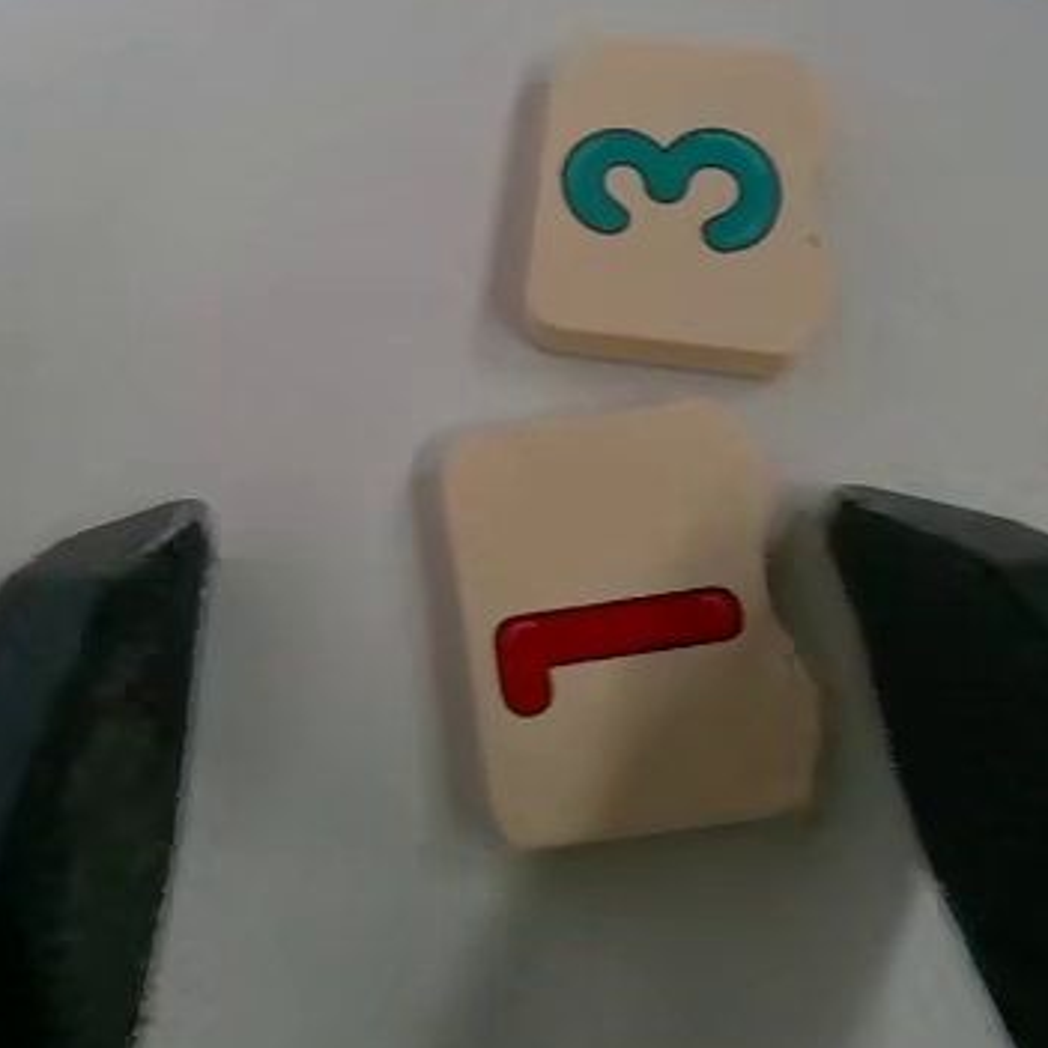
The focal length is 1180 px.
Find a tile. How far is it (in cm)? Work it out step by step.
Position in the image: (640, 685)
Edge pixels: (600, 415), (664, 828)
Size in pixels = √((664 - 600)² + (828 - 415)²) = 418 px
True size ≈ 3.5 cm
Distance from the camera = focal length · true size / size in pixels = 1180 · 3.5 / 418 = 9.9 cm
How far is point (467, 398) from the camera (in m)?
0.110
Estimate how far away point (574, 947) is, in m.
0.091
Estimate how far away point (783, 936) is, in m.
0.091
